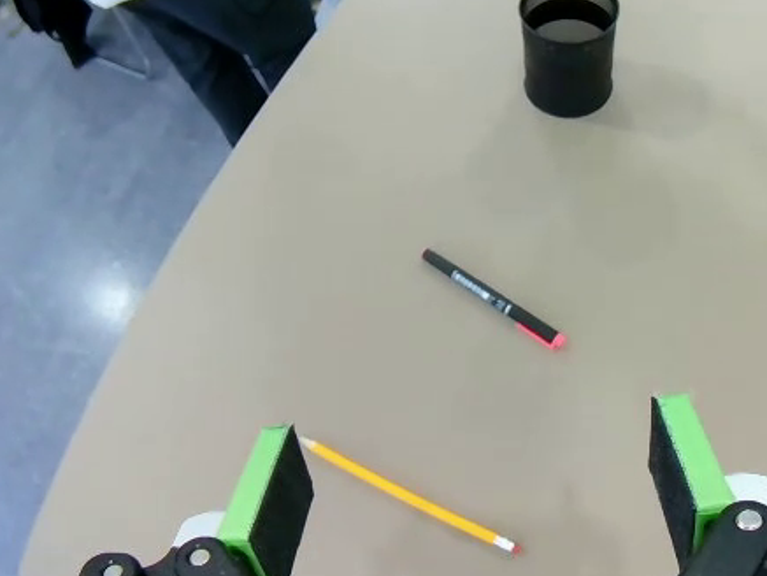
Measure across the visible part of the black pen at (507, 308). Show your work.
Physical size ≈ 13.4 cm
Endpoints: (423, 252), (562, 345)
Size in the image = √((562 − 423)² + (345 − 252)²) = 167 px
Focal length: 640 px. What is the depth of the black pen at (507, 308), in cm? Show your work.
Distance from the camera = focal length × physical size / size in the image = 640 × 13.4 / 167 = 51.4 cm
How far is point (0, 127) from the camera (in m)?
2.07
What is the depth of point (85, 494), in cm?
46.5
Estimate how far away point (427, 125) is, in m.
0.58
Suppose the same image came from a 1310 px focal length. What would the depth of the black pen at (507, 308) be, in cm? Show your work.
Distance from the camera = focal length × physical size / size in the image = 1310 × 13.4 / 167 = 105.1 cm
